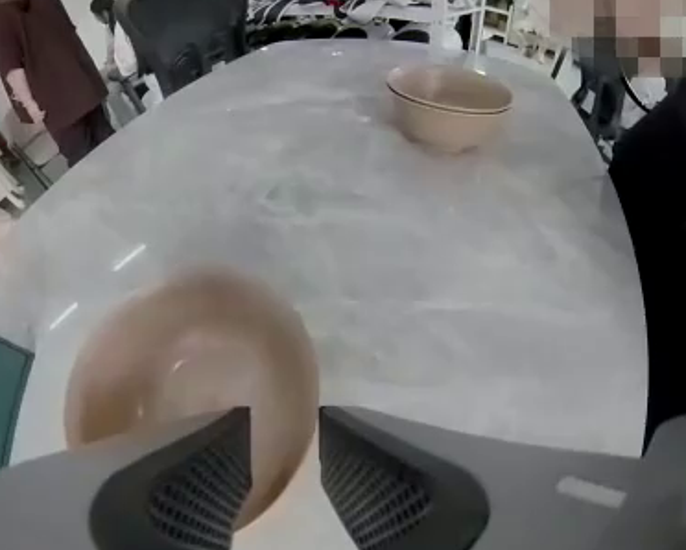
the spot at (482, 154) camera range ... 26.1 cm
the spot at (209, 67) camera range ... 80.6 cm
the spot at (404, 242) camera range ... 20.0 cm
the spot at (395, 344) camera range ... 16.0 cm
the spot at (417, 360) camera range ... 15.5 cm
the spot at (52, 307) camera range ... 16.6 cm
